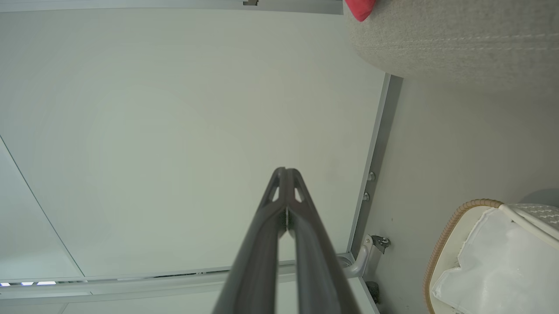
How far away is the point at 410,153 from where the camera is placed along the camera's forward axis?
2.162ft

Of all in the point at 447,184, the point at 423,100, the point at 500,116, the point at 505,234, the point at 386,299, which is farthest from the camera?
the point at 386,299

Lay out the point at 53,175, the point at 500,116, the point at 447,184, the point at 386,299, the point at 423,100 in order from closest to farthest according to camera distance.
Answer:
the point at 500,116 < the point at 447,184 < the point at 423,100 < the point at 53,175 < the point at 386,299

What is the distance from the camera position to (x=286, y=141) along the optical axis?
70.4 cm

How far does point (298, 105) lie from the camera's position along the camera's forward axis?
656 mm

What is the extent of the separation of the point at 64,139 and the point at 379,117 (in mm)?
979

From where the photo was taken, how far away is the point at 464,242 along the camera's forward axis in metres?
0.372

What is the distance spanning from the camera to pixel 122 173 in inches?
27.19

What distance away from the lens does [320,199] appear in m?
0.829

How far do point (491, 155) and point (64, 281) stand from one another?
5.027 ft

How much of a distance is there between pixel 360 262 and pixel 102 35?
1087 millimetres

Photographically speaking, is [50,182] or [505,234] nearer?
[505,234]

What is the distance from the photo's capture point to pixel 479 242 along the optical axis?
14.33 inches

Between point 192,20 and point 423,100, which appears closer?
point 192,20

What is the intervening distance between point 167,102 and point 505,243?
81.7 centimetres

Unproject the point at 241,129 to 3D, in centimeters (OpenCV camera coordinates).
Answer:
(-11.5, -8.5, 67.0)

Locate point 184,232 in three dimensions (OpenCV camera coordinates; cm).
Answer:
(-36.3, 29.5, 83.0)

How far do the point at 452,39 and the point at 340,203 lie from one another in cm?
74.5

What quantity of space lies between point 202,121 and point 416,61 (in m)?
0.563

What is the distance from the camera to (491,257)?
14.38 inches

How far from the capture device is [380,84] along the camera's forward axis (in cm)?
65.1

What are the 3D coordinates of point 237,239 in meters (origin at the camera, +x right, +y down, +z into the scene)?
(-0.165, 0.340, 0.876)
